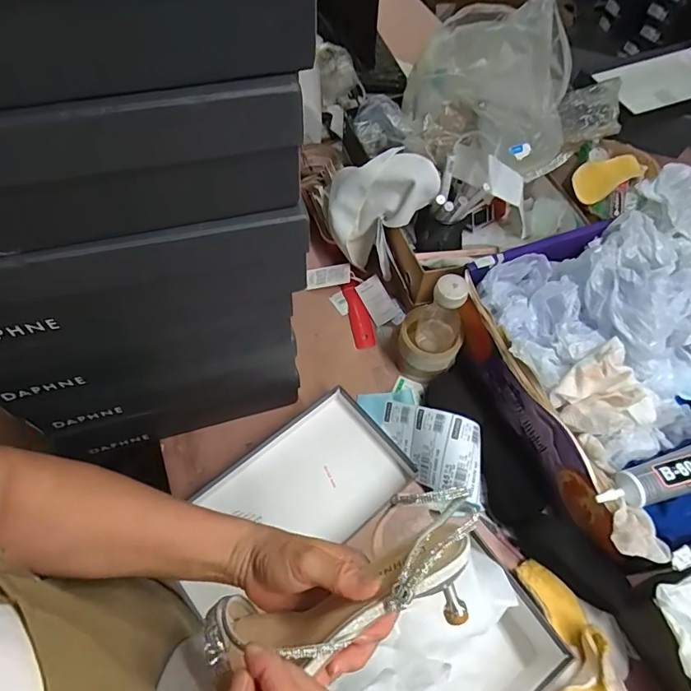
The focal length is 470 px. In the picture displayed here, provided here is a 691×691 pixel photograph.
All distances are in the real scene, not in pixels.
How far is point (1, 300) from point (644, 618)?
2.264 ft

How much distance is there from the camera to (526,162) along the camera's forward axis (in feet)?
2.401

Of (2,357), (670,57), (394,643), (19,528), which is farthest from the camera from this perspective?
(670,57)

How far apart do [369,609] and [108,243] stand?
0.991 ft

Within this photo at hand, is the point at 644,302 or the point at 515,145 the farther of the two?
the point at 515,145

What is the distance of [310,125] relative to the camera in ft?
2.993

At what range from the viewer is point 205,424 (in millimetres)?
648

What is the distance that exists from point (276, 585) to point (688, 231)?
0.667 m

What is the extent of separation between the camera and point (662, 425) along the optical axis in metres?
0.556

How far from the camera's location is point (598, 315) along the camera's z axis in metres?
0.589

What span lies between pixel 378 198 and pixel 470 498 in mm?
444

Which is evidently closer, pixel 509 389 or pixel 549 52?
pixel 509 389

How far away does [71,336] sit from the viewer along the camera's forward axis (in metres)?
0.400

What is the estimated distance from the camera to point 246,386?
0.575m

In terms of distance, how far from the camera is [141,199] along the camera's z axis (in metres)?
0.310

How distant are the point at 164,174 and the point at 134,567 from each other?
0.924 feet

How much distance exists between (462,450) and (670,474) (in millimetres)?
218

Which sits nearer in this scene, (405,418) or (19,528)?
(19,528)

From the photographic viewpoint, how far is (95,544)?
33.9 cm

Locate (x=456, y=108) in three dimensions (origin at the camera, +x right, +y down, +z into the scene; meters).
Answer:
(0.181, -0.386, 0.766)

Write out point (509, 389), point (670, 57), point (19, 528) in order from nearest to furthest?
point (19, 528)
point (509, 389)
point (670, 57)

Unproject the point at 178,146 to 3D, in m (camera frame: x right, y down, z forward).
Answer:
(-0.101, -0.120, 0.283)

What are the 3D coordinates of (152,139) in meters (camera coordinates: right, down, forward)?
(-0.113, -0.121, 0.275)
